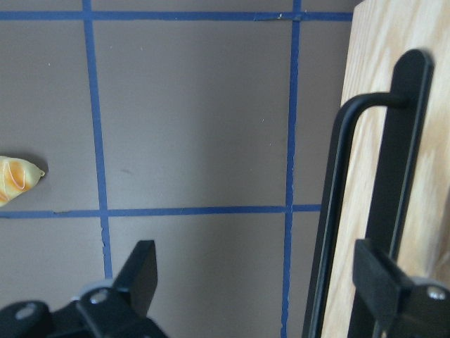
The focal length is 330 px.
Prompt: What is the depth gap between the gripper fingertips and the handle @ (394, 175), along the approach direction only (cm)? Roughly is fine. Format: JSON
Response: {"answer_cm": 3}

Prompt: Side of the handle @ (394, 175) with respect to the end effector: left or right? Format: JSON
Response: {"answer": "right"}

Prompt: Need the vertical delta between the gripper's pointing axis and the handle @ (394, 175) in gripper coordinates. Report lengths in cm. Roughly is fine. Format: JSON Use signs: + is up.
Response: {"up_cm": 3}

